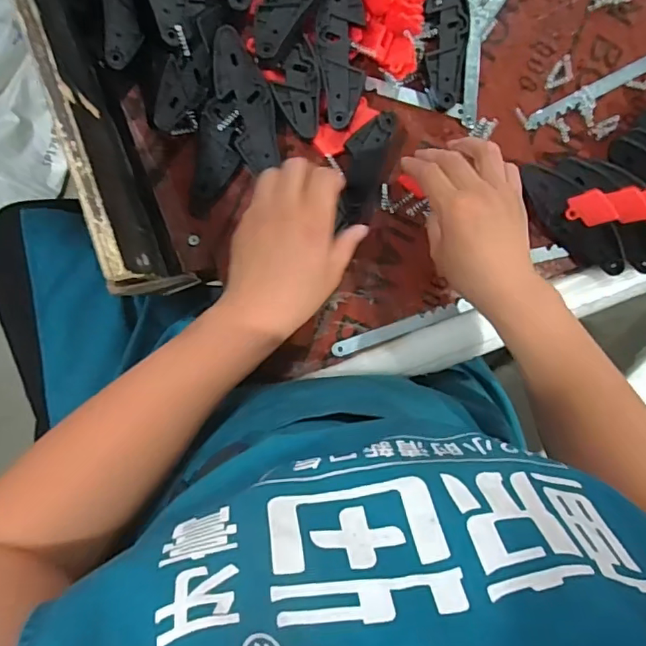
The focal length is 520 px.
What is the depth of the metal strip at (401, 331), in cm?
46.8
